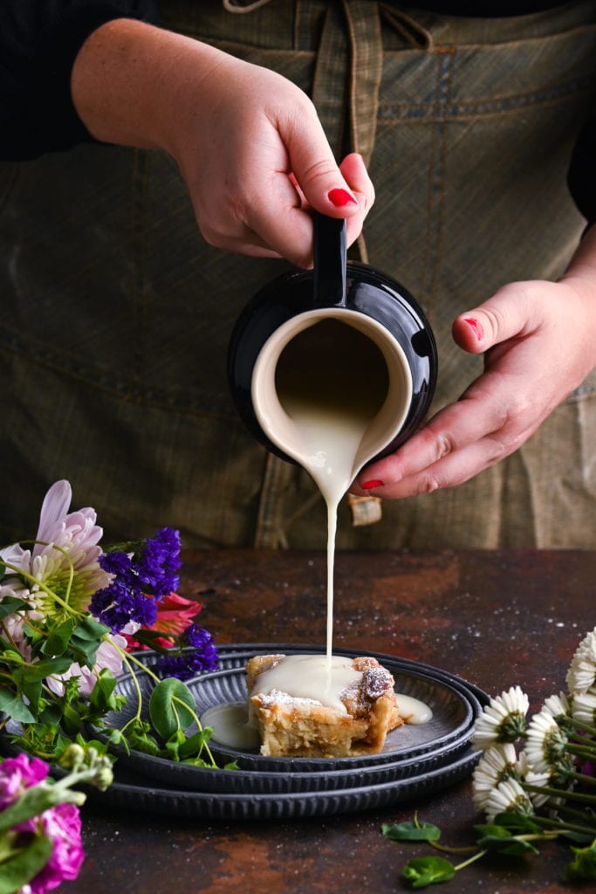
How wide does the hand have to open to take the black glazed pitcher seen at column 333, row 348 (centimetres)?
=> 10.5 cm
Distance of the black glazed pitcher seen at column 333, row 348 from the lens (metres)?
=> 1.023 m
